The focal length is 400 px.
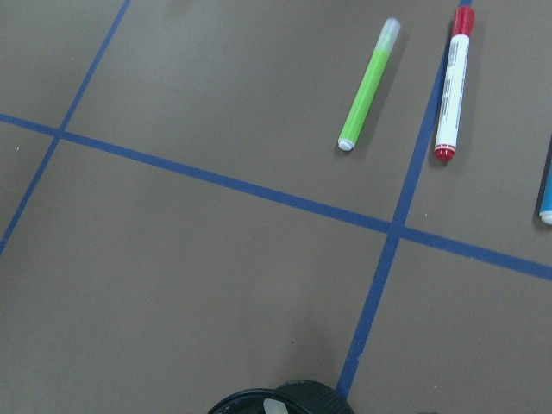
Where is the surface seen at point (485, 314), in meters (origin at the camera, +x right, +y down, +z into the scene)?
(0.149, 0.075, 0.284)

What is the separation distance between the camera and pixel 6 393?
1.286 ft

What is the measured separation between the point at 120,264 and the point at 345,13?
0.334 metres

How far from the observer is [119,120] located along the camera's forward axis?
0.451m

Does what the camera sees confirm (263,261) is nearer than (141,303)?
Yes

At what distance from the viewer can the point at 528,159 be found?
0.305 meters

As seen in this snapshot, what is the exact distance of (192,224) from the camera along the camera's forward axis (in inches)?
15.03

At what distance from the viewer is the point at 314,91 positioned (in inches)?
15.09

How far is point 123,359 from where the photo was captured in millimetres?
363

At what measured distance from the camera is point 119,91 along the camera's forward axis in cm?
46.5

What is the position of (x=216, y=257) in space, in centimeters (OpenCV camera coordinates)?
(-5.4, 4.4, 36.4)

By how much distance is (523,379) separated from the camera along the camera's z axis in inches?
10.46

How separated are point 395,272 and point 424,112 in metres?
0.140

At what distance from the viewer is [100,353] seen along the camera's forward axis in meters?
0.372

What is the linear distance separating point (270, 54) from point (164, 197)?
0.181 metres

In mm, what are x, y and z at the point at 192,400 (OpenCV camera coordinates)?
(-69, 159, 332)

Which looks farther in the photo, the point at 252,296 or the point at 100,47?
the point at 100,47

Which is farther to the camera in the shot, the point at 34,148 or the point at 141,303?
the point at 34,148

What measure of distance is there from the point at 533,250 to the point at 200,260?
267 millimetres

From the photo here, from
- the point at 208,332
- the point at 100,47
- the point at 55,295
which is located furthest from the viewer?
the point at 100,47

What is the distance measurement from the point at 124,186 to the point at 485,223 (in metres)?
0.341

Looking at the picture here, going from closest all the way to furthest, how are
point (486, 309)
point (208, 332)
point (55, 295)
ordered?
1. point (486, 309)
2. point (208, 332)
3. point (55, 295)

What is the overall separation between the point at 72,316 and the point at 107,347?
0.180 feet
